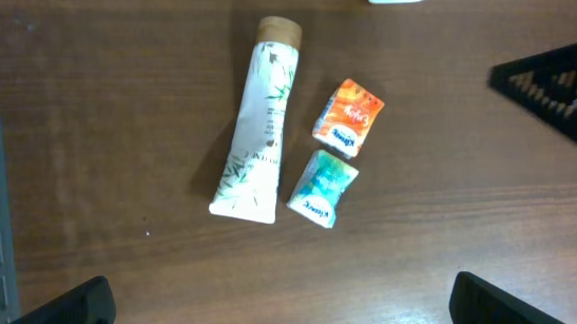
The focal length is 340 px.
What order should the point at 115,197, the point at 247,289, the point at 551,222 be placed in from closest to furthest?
the point at 115,197, the point at 247,289, the point at 551,222

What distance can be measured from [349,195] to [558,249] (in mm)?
319

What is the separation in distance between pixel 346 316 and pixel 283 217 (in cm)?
13.8

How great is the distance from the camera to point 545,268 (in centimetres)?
46.3

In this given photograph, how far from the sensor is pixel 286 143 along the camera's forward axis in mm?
396

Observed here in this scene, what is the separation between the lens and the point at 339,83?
41.6 centimetres

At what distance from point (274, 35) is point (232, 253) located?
0.235 metres

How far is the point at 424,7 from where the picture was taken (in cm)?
45.2

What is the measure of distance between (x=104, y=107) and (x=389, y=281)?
377 mm

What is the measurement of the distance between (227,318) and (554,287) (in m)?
0.443

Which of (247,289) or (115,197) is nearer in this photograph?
(115,197)

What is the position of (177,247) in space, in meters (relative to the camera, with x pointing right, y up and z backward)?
(-0.118, -0.091, -0.359)

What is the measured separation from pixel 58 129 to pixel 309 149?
0.869 feet

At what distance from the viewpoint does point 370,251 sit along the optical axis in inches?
16.06

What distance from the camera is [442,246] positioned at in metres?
0.430

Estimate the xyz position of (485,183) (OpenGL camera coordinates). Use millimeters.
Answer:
(260, -28, -452)

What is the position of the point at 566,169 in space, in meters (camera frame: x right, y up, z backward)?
(0.394, -0.011, -0.484)

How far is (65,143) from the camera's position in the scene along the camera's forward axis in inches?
13.52

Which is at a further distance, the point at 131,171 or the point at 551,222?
the point at 551,222

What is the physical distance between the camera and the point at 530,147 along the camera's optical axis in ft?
1.549

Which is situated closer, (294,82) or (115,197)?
(115,197)

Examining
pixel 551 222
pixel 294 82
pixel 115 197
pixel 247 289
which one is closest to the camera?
pixel 115 197

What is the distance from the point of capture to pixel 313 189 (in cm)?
36.1
